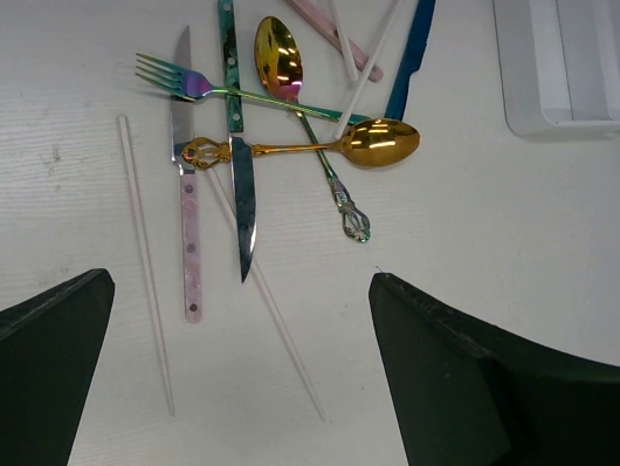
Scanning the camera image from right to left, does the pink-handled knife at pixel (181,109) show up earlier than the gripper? no
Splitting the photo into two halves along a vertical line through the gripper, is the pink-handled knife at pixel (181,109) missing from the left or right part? right
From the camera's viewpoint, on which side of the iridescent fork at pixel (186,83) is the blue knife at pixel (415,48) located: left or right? right
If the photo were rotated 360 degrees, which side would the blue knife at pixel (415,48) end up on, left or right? right
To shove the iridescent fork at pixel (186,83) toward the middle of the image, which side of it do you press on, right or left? left
